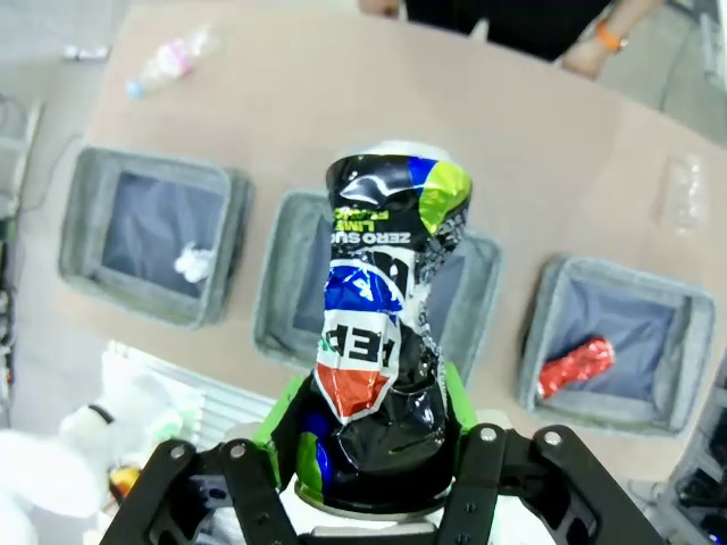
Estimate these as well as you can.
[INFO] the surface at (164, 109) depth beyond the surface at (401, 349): 19 inches
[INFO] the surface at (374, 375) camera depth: 4 inches
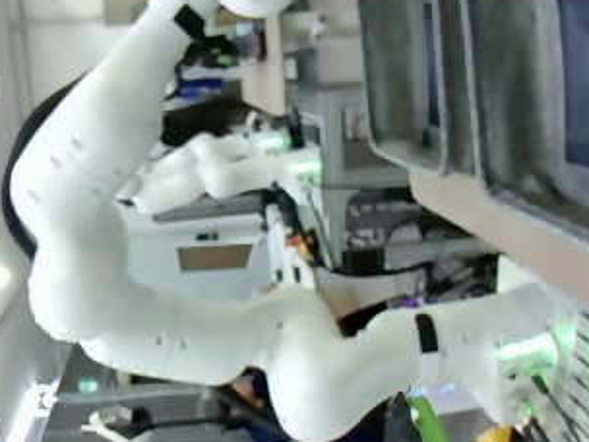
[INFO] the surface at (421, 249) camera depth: 100 inches
